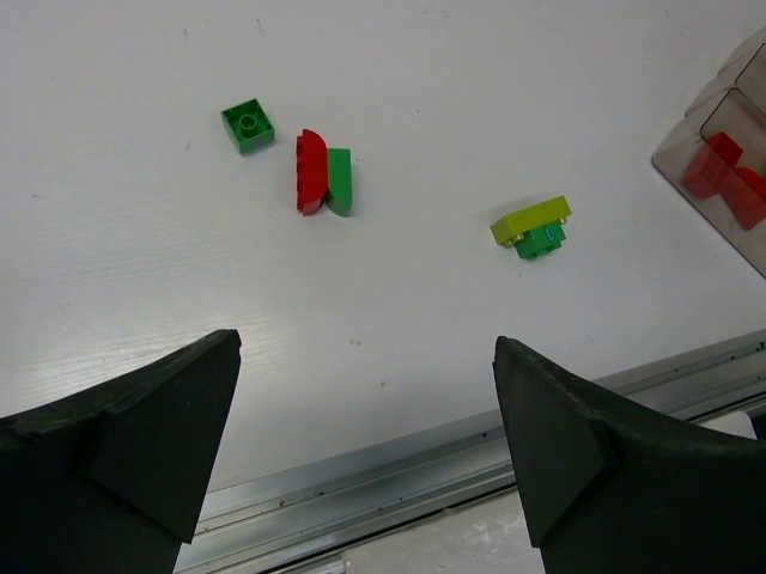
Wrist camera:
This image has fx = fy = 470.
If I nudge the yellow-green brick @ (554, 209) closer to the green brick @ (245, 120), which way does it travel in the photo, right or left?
Left
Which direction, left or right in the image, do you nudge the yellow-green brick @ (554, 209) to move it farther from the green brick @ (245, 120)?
Right
